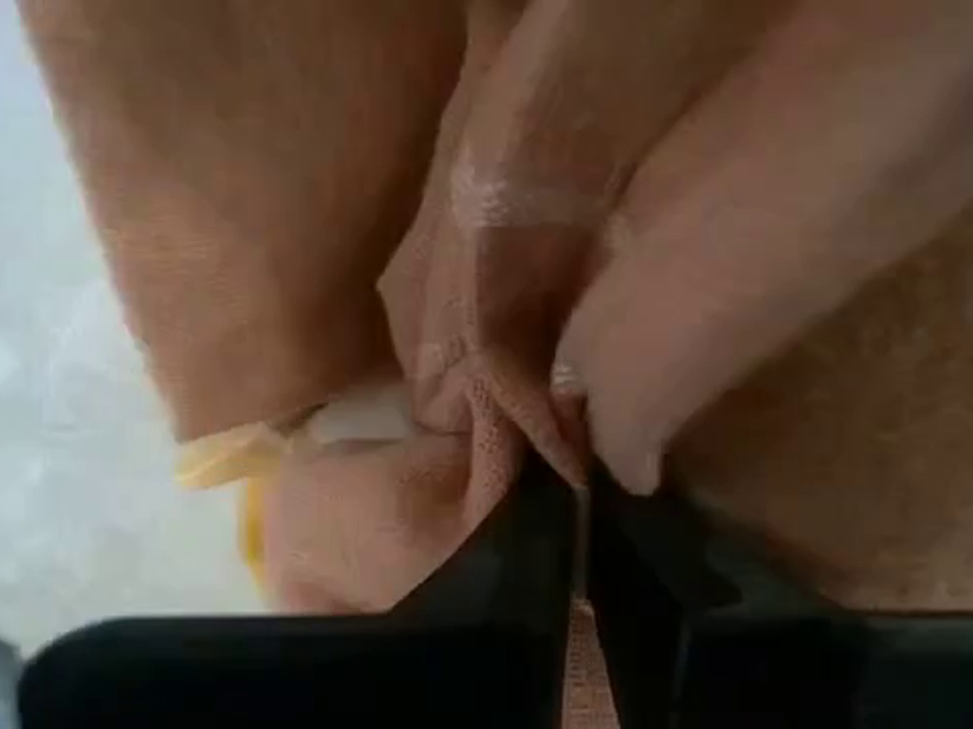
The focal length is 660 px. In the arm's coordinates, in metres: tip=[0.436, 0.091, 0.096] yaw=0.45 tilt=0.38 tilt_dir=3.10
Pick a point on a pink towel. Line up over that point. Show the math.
Pink towel: pixel (528, 385)
Going straight down, the gripper lands at: (662, 370)
Gap right in the image ≈ -0.005 m
Gap up in the image ≈ 0.018 m (as if seen from straight overhead; perspective puts the point's pixel below the landing spot)
Image right, in the arm's axes = (cos(yaw), sin(yaw)) = (cos(0.45), sin(0.45)) = (0.900, 0.435)
Image up, in the arm's axes = (-sin(yaw), cos(yaw)) = (-0.435, 0.900)
Move = gap right × image right + gap up × image up = -0.005 × (0.900, 0.435) + 0.018 × (-0.435, 0.900) = (-0.012, 0.014) m
Target = tip + move = (0.436, 0.091) + (-0.012, 0.014) = (0.424, 0.105) m
Length of the move = √((-0.012)² + 0.014²) = 0.018 m
Lined up before moving (within 0.02 m)? 0.018 < 0.02, so yes
